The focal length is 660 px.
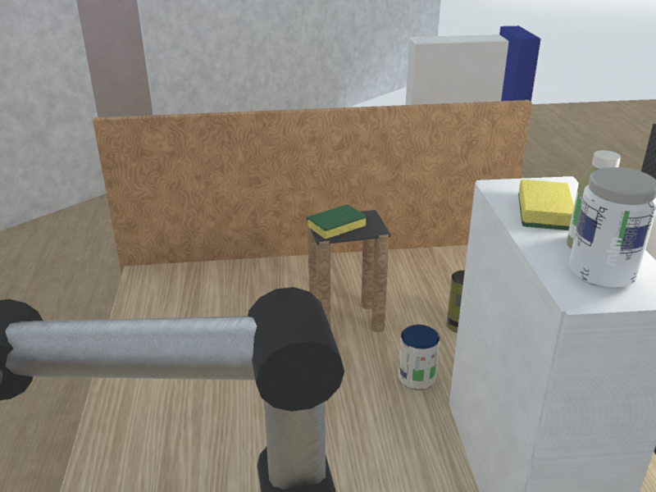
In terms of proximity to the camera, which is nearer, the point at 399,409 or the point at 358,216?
the point at 399,409

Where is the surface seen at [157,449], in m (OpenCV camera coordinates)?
(-0.301, 0.359, 1.166)

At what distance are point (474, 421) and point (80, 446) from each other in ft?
2.25

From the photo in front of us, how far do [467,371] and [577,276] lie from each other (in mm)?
380

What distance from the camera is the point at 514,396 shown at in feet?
2.95

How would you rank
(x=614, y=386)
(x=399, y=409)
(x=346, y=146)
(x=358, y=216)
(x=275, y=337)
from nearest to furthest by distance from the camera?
(x=275, y=337)
(x=614, y=386)
(x=399, y=409)
(x=358, y=216)
(x=346, y=146)

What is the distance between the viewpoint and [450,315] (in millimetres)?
1440

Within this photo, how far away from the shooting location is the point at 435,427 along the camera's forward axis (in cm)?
120.9

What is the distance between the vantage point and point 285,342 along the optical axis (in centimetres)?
70.2

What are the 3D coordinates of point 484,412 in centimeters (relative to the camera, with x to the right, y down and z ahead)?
(24.5, 26.1, 103.9)

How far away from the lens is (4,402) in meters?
2.60

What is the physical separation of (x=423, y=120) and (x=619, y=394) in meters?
0.94

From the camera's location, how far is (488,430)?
1023 millimetres

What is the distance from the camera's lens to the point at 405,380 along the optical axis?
1.29 meters

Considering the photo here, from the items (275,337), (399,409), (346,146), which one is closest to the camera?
(275,337)

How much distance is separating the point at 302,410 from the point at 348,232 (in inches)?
24.39

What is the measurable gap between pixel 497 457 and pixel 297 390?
41.2 centimetres

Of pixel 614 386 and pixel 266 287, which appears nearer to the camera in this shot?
pixel 614 386

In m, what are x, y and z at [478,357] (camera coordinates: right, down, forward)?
(0.240, 0.179, 1.057)

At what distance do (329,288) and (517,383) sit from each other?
558 mm

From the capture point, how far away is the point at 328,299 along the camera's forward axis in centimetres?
138.5

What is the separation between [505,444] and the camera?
0.94m

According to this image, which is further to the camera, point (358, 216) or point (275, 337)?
point (358, 216)
